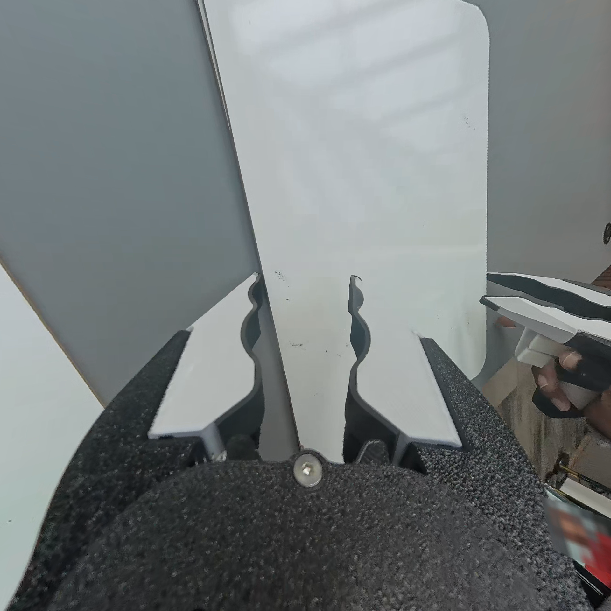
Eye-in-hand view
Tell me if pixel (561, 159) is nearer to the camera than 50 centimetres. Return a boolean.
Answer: true
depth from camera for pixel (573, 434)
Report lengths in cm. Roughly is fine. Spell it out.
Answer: three hundred centimetres
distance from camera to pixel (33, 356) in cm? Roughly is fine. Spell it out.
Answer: eleven centimetres
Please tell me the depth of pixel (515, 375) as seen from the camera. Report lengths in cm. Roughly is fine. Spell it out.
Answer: two hundred one centimetres
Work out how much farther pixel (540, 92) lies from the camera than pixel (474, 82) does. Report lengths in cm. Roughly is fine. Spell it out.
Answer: five centimetres
